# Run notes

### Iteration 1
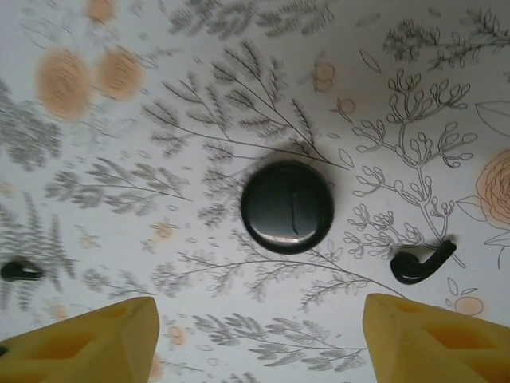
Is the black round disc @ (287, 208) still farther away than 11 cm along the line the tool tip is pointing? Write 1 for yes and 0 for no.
0

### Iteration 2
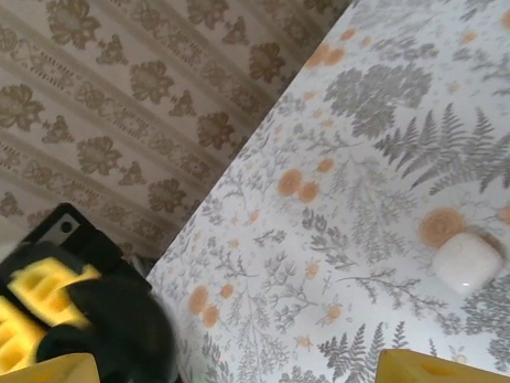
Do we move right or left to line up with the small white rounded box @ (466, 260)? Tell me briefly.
Right for the small white rounded box @ (466, 260).

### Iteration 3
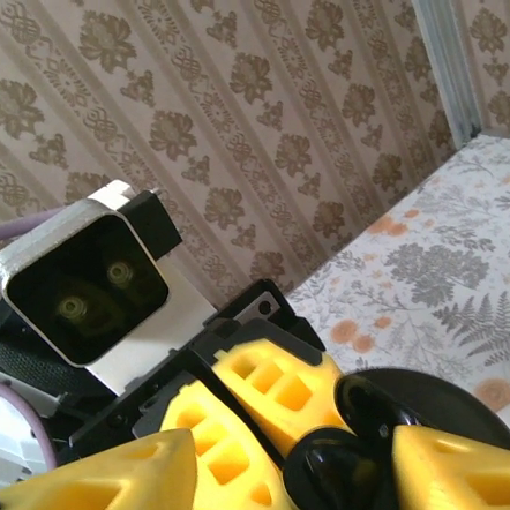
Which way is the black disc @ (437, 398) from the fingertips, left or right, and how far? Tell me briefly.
About 3 cm to the right.
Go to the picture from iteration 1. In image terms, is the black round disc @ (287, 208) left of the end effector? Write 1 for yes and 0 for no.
0
